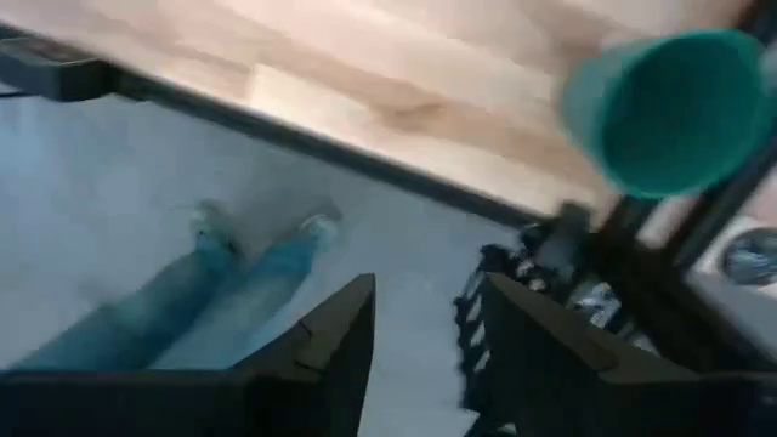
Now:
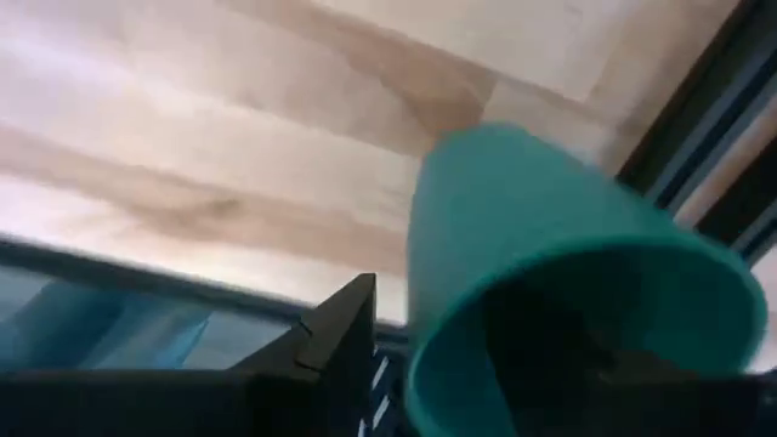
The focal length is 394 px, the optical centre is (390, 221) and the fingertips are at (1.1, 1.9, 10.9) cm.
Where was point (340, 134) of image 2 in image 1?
[509, 59]
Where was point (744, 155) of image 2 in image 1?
out of view
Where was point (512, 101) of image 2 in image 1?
[620, 40]
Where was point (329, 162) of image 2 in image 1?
[501, 79]
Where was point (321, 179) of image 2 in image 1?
[494, 89]
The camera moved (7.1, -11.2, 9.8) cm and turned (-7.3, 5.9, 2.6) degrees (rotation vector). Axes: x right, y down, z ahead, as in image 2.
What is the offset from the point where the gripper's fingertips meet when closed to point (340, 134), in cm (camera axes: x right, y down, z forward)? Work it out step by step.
Same point in image 1: (509, 59)
Lens distortion: small
Corrected for the turn = (509, 59) rotated by (7.3, -5.9, -2.6) degrees = (463, -3)
Disparity in y = -3 - 134 = -137 px
Pixels from centre = -3 - 221 = -224 px
Depth = (focal length * move down - pixels from centre * move ahead) / disparity = (394 * (-11.2) - (-224) * 9.8) / (-137) = (-4412.8 - (-2195.2)) / (-137) = -2217.6 / (-137) = 16.2 cm
Right of the camera = (x - centre x) * depth / focal length = (340 - 390) * 16.2 / 394 = -2.1 cm
Down from the camera = (y - centre y) * depth / focal length = (134 - 221) * 16.2 / 394 = -3.6 cm
From the fingertips = (right, down, depth) - fingertips = (-2.1, -3.6, 16.2) - (1.1, 1.9, 10.9) = (-3.2, -5.5, 5.3) cm
Is that point where the fingertips would close? no
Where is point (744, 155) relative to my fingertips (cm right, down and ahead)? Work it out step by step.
Same point in image 1: out of view, so can't triangulate
Depth ≈ 16.1 cm
Right of the camera ≈ 14.7 cm
Down from the camera ≈ -2.7 cm
From the fingertips = (right, down, depth) - fingertips = (14.7, -2.7, 16.1) - (1.1, 1.9, 10.9) = (13.6, -4.6, 5.2) cm
Is that point where the fingertips would close? no
